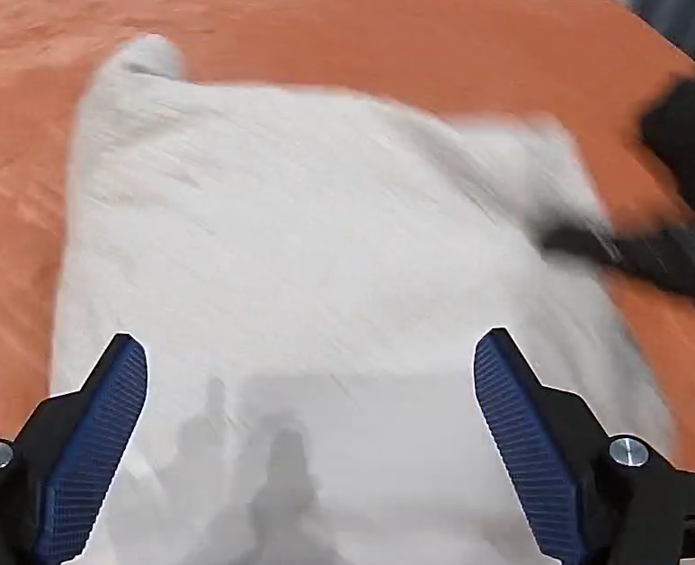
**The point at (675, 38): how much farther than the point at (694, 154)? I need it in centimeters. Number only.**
81.7

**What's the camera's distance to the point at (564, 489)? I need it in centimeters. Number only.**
8.1

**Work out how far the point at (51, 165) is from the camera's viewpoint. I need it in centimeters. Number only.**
45.5

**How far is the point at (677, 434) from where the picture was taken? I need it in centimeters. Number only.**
36.1

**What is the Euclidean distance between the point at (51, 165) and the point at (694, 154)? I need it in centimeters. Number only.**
68.2

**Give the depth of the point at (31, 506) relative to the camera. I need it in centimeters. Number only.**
6.9

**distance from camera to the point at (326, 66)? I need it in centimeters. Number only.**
64.0

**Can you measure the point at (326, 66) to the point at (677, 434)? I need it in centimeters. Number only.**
54.8

